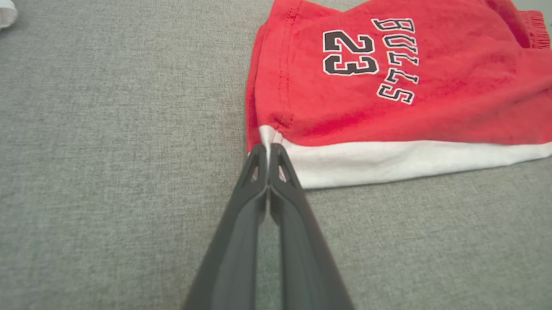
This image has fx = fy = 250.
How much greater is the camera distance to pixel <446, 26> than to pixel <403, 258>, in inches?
~2.0 inches
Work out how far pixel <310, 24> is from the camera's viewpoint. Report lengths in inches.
~6.6 inches
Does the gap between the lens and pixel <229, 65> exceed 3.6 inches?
yes
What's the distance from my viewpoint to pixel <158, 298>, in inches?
~3.3 inches
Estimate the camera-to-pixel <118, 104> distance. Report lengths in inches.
~4.5 inches
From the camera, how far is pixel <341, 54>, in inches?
~6.0 inches
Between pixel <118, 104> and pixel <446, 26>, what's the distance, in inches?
~8.4 inches
